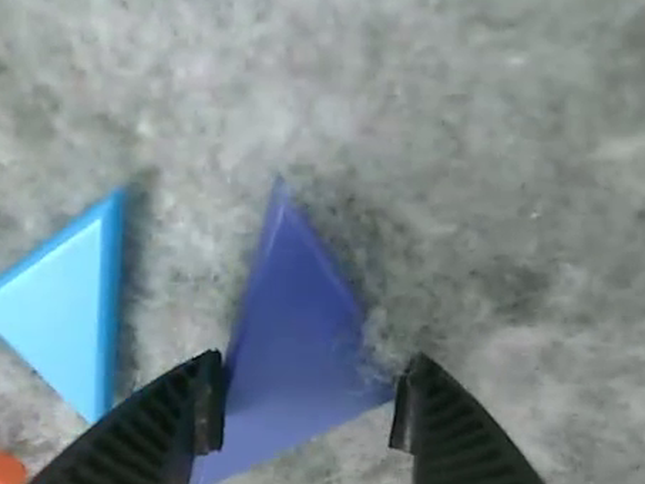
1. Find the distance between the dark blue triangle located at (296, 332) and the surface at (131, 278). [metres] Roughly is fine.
About 0.03 m, straight-line.
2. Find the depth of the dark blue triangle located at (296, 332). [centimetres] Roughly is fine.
The dark blue triangle located at (296, 332) sits about 12 cm away.
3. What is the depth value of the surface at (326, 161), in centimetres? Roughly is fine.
11 cm, roughly.
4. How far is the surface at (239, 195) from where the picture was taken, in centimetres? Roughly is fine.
Roughly 11 cm from the viewpoint.
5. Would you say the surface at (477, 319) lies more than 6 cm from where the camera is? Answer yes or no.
yes
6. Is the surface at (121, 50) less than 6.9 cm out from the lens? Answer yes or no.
no
